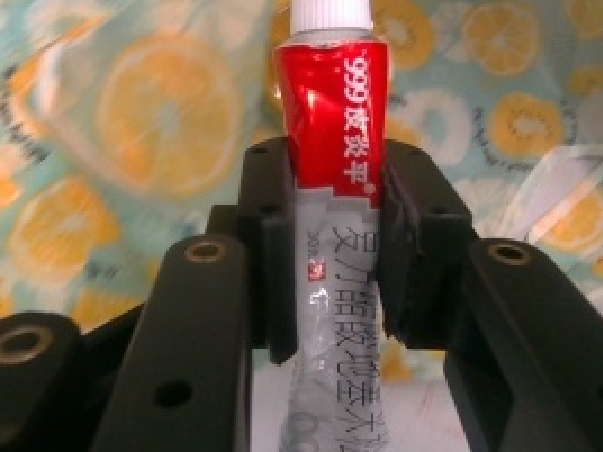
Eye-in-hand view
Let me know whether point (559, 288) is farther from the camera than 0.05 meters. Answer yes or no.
yes

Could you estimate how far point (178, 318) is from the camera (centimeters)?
around 6.5 centimeters

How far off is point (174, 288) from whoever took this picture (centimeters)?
around 7.1 centimeters

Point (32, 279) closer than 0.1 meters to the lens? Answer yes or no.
no

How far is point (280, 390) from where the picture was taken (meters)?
around 0.223 meters

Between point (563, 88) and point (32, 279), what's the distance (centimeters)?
around 29.6 centimeters

